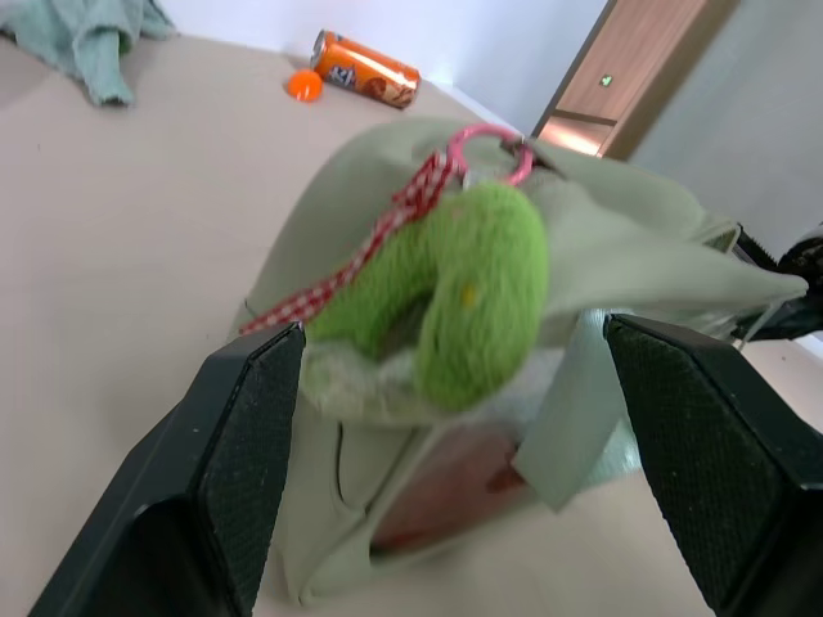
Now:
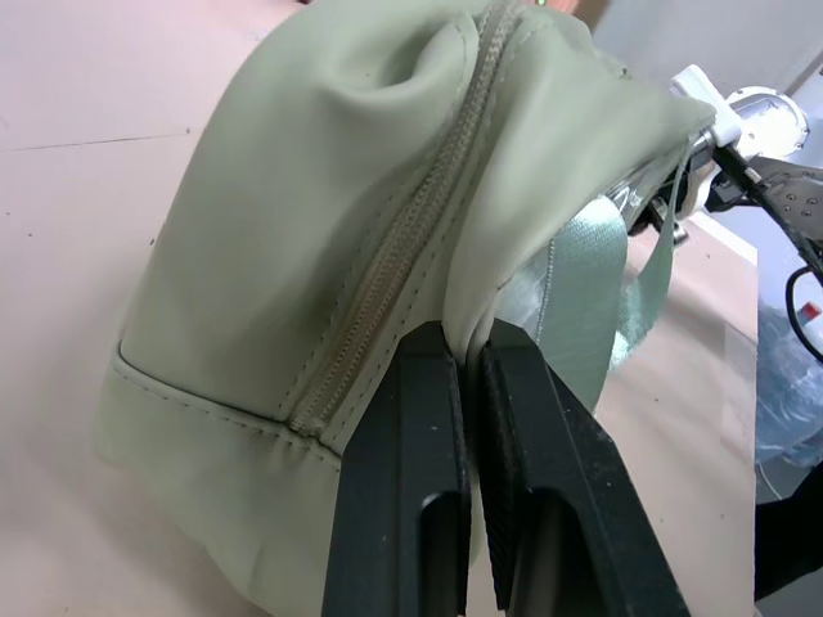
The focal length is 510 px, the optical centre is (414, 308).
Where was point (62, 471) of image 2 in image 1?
hidden
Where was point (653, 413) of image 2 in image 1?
hidden
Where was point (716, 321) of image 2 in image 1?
hidden
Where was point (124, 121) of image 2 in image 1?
[251, 237]
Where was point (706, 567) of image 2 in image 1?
out of view
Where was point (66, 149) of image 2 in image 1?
[210, 265]
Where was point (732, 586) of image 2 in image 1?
out of view
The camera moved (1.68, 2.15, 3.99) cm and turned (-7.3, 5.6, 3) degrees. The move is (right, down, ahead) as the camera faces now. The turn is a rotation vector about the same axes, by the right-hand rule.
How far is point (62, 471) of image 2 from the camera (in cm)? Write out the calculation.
Match in image 1: hidden, so can't triangulate
Depth ≈ 14.1 cm
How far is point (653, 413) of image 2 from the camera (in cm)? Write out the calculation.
Match in image 1: hidden, so can't triangulate
Depth ≈ 30.3 cm
